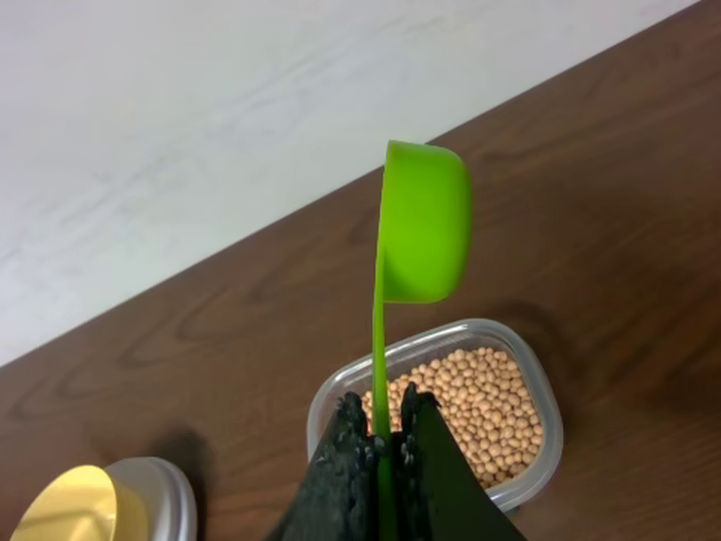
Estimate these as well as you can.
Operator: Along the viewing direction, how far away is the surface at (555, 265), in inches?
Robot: 16.0 in or so.
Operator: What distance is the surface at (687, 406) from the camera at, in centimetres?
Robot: It's 30.3 cm away.
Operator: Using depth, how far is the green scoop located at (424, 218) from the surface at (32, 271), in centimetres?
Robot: That's roughly 66.9 cm.
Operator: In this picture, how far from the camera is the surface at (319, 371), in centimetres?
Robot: The depth is 46.0 cm.
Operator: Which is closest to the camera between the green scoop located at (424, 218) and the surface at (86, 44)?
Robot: The green scoop located at (424, 218) is nearer.
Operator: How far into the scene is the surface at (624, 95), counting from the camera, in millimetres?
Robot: Its depth is about 475 mm.
